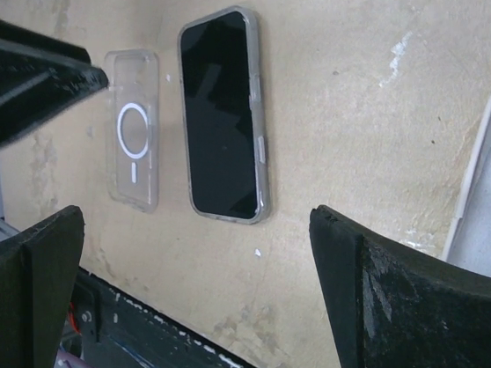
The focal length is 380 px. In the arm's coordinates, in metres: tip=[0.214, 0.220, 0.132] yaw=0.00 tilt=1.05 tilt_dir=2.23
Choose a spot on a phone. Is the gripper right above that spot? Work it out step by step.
Phone: at (223, 115)
Spot straight below the gripper: (344, 179)
Error right in the picture ≈ -0.088 m
Error up in the picture ≈ 0.039 m
Picture right, in the arm's axes = (cos(yaw), sin(yaw)) = (cos(0.00), sin(0.00)) = (1.000, 0.000)
Picture up, in the arm's axes = (-sin(yaw), cos(yaw)) = (0.000, 1.000)
Move = error right * picture right + error up * picture up = -0.088 * (1.000, 0.000) + 0.039 * (0.000, 1.000) = (-0.088, 0.039) m
New position = tip + move = (0.214, 0.220) + (-0.088, 0.039) = (0.126, 0.259) m
Length of the move = sqrt((-0.088)^2 + 0.039^2) = 0.096 m
Lined up (within 0.02 m)? 0.096 >= 0.02, so no
